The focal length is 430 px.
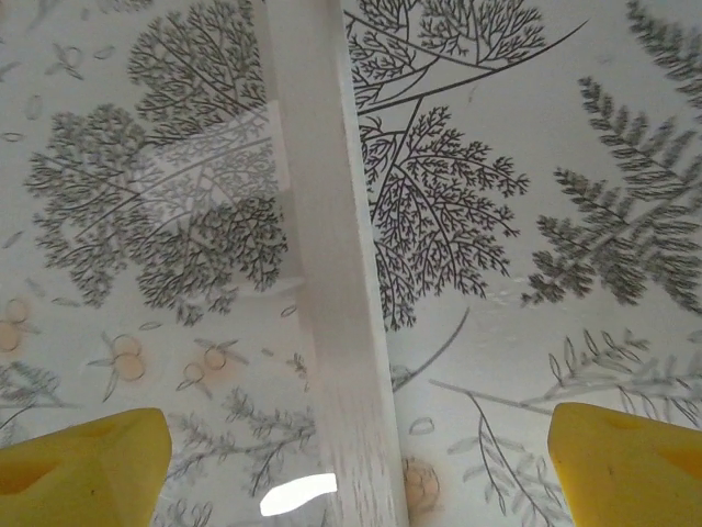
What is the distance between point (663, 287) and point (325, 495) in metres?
0.107

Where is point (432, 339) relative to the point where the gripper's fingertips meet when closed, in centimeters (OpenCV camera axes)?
(2.0, -1.5, 2.0)

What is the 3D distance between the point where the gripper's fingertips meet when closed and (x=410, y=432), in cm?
3.1

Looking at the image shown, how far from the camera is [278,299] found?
0.121m

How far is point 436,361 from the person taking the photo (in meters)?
0.114

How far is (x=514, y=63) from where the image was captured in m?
0.101

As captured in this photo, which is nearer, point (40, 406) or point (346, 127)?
point (346, 127)

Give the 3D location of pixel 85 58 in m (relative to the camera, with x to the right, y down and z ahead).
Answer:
(-0.078, -0.059, 0.123)

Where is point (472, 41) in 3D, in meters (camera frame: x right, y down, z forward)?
(0.028, -0.053, 0.102)

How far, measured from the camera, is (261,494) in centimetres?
13.1

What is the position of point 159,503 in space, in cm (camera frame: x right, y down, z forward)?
(-6.4, 7.9, 13.9)

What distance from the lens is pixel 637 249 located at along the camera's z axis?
0.101 metres

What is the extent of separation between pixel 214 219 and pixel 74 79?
2.34 inches

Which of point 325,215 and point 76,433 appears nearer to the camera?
point 76,433

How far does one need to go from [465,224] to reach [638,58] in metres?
0.053

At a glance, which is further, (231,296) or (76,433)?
(231,296)

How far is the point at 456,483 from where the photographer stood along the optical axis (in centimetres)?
11.7

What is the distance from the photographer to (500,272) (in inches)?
4.26

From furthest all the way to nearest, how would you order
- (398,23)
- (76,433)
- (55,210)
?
(55,210), (398,23), (76,433)

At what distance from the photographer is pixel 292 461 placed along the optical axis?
127 mm

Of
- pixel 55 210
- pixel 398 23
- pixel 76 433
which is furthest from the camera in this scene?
pixel 55 210

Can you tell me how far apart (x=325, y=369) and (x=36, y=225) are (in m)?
0.102

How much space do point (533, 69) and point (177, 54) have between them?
9.4cm

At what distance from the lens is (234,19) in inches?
4.44

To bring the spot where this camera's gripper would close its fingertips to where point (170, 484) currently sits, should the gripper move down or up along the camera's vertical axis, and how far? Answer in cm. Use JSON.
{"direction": "down", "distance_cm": 3.6}

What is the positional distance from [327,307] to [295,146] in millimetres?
44

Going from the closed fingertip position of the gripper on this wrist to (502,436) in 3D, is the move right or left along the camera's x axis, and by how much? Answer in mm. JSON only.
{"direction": "right", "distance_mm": 38}
